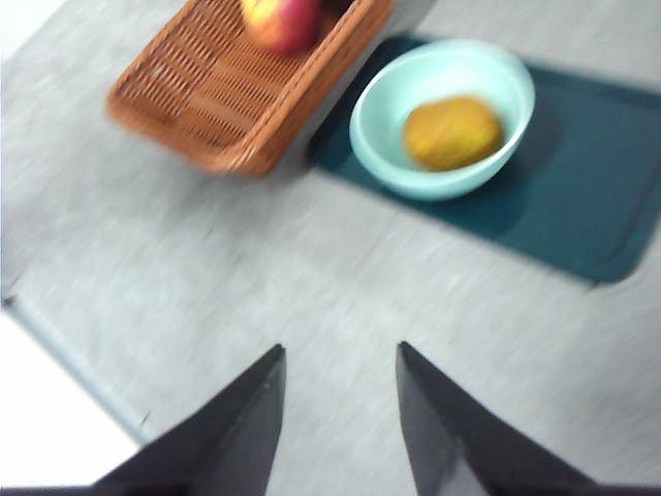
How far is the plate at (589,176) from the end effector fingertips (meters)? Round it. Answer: It's 0.28 meters.
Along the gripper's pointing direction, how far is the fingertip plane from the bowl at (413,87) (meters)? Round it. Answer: 0.29 meters ahead.
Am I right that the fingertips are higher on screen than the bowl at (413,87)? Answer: No.
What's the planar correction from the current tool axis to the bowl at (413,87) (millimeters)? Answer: Move 59 millimeters right and 56 millimeters up.
